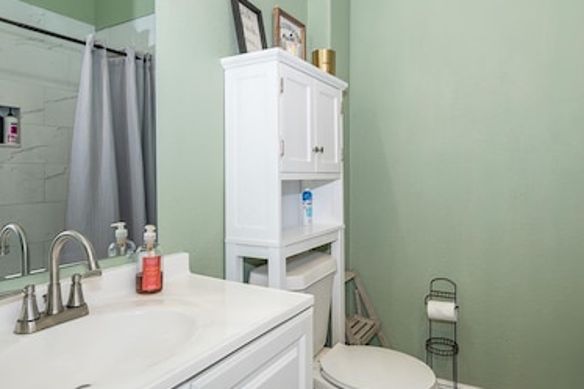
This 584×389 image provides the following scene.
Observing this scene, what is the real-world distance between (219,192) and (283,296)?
1.77 ft

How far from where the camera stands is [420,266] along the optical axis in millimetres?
2117

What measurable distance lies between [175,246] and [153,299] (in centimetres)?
25

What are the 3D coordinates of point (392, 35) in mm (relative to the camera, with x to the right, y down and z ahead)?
(541, -863, 2118)

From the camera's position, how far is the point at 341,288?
5.99 ft

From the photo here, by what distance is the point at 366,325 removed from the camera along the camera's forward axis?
2134 millimetres

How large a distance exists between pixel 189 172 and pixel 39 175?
0.47 meters

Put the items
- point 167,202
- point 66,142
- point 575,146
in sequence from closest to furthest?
point 66,142 < point 167,202 < point 575,146

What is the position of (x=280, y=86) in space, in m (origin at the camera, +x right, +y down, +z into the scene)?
(-0.04, -0.38, 1.39)

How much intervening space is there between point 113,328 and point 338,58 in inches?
66.8

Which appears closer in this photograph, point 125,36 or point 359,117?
point 125,36

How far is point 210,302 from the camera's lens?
104 centimetres

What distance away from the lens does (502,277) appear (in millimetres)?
1947

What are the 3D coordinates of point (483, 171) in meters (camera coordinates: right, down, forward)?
(0.93, -0.12, 1.96)

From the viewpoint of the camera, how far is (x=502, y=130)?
1907mm

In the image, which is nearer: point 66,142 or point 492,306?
point 66,142

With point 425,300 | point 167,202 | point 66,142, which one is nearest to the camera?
point 66,142

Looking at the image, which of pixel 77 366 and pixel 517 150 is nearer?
pixel 77 366

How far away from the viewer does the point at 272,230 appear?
1416mm

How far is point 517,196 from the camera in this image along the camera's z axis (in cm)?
190

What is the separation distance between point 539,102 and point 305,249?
4.21 ft

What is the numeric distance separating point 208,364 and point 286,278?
718 mm

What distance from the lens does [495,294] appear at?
1962 mm
